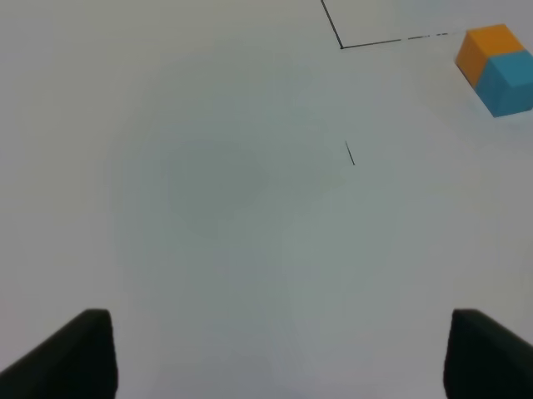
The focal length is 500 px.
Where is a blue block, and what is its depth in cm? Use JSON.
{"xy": [504, 87], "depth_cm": 43.4}
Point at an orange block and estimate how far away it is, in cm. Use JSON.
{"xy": [484, 43], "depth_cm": 45.4}
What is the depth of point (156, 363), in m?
0.321
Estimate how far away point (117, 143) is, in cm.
43.6
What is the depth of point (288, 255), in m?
0.368
